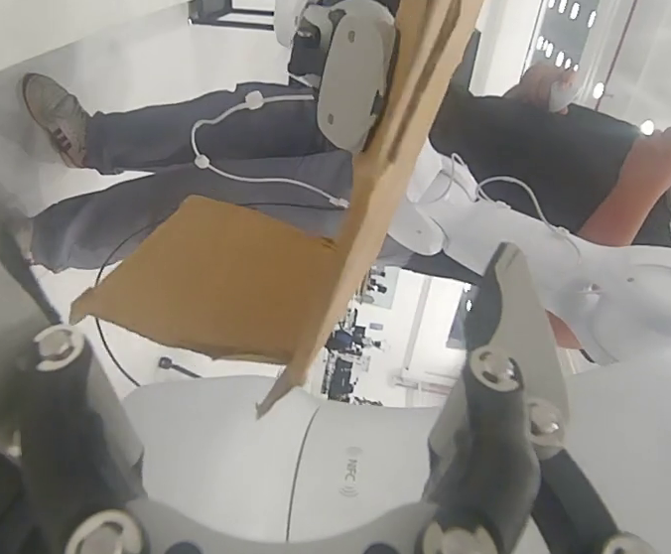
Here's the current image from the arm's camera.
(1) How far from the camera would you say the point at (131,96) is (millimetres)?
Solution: 1506 mm.
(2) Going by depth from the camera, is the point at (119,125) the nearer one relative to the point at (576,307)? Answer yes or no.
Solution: No.
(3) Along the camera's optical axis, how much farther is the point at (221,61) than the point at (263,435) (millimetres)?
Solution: 1839 mm.
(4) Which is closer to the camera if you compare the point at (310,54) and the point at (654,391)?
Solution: The point at (310,54).
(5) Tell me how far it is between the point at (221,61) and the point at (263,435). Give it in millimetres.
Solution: 2246 mm.
